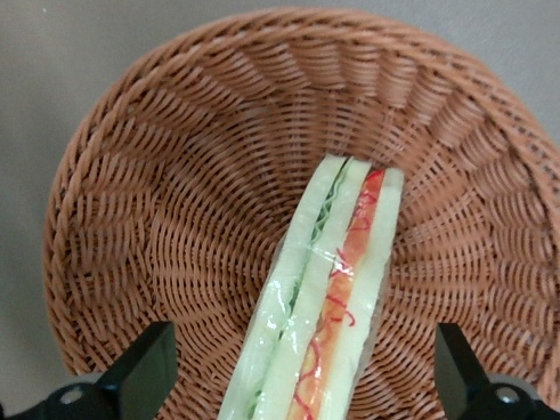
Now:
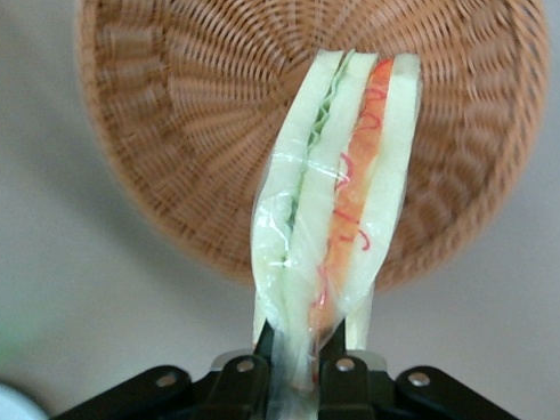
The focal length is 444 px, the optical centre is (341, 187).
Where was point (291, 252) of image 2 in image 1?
moved
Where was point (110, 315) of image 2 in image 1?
out of view
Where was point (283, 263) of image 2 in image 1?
moved
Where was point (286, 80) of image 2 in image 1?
hidden
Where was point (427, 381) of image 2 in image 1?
on the gripper
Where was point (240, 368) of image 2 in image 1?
on the gripper
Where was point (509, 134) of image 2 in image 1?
hidden
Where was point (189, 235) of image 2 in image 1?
out of view
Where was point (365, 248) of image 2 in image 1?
moved
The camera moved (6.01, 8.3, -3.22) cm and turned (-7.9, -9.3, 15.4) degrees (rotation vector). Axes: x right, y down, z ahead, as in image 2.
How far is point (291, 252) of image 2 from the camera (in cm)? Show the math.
Same point in image 1: it moved, so can't triangulate
Depth ≈ 14.4 cm
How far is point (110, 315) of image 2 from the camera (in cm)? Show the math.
Same point in image 1: out of view, so can't triangulate
Depth ≈ 42.7 cm
